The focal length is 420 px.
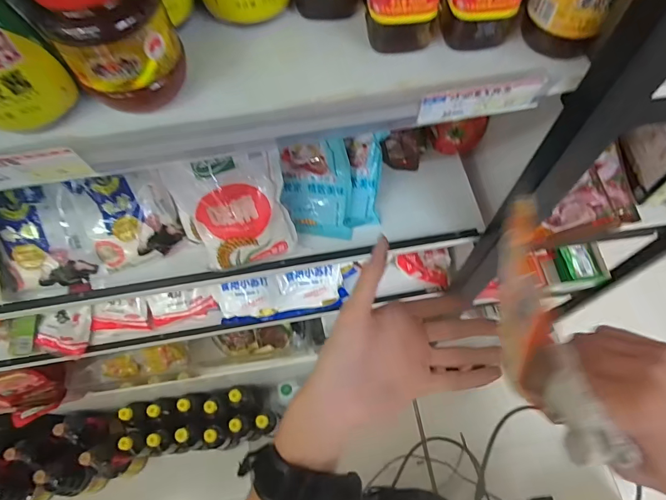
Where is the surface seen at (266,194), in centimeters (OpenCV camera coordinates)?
(-8.6, -7.2, 54.0)

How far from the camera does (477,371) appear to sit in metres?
0.353

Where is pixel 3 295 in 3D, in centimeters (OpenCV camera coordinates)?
(-44.3, 6.1, 57.0)

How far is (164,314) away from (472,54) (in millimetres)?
699

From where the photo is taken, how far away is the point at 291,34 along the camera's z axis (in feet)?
1.333

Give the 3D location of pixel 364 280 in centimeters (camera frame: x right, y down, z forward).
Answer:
(2.5, 2.4, 32.5)

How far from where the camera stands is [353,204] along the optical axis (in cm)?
61.2

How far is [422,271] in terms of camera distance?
83.9cm

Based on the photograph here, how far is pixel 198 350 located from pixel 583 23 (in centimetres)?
106.8

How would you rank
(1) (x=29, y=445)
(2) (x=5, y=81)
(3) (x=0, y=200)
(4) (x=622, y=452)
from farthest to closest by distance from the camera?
1. (1) (x=29, y=445)
2. (3) (x=0, y=200)
3. (2) (x=5, y=81)
4. (4) (x=622, y=452)

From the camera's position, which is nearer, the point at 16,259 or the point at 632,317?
the point at 16,259

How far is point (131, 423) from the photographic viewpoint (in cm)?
132.8

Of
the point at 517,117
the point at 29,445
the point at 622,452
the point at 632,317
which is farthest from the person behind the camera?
the point at 632,317

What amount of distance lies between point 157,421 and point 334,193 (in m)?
1.101

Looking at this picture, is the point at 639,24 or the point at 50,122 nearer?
the point at 639,24

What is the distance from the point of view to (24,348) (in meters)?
0.771

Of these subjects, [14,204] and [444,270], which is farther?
[444,270]

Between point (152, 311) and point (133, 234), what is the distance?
281 millimetres

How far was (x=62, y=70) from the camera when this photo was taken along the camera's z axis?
320mm

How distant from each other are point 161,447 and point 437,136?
120.2 cm

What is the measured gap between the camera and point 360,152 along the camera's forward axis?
0.581 m

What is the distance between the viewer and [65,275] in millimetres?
584

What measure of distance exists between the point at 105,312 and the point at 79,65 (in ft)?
1.964
